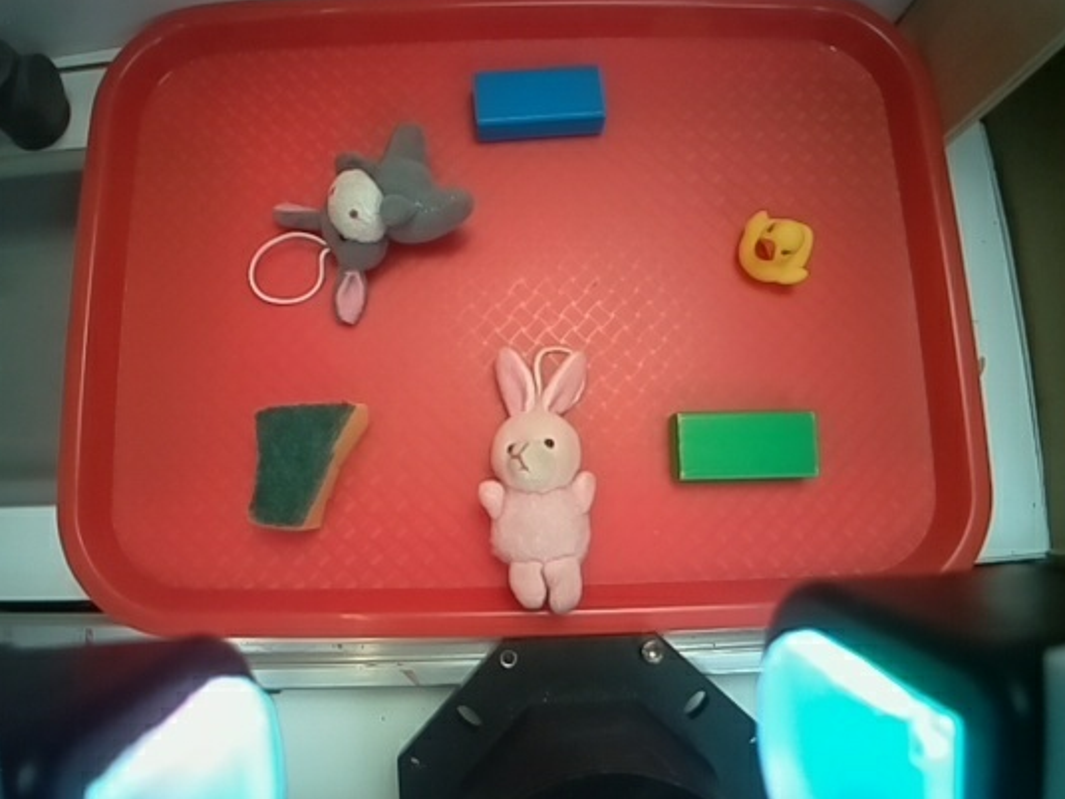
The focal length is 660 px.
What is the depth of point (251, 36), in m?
0.315
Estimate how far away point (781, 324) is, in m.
0.302
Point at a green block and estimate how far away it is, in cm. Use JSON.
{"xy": [720, 446], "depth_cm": 28.5}
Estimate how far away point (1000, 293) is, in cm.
30.7
